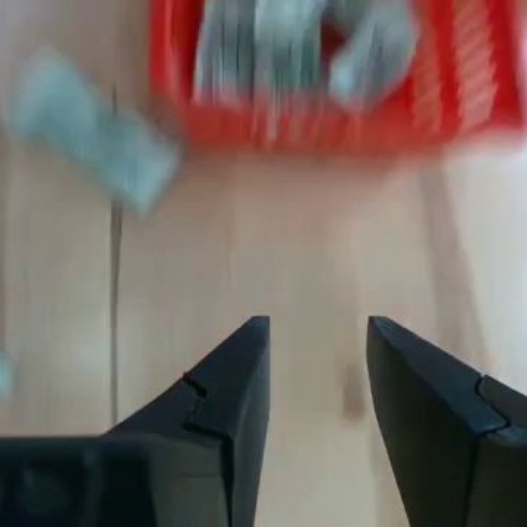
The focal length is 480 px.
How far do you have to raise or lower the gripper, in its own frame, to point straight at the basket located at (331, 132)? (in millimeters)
up 42 mm

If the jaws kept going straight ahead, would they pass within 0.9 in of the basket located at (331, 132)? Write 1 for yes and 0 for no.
0

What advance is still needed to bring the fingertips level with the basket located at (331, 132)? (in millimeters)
approx. 50 mm

